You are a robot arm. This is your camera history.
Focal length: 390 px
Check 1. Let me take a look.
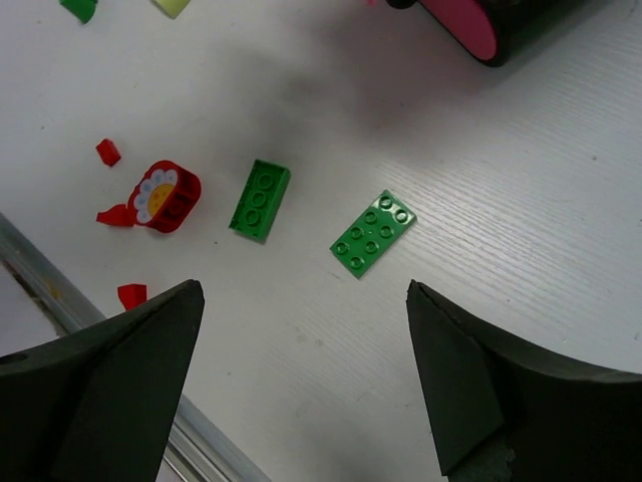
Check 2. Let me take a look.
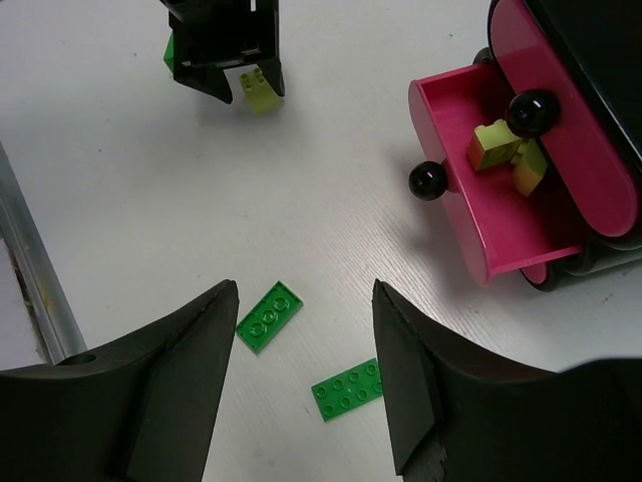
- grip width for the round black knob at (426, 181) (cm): 2.9
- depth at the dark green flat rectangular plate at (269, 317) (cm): 37.6
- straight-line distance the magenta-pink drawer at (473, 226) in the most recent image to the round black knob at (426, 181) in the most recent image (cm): 5.2
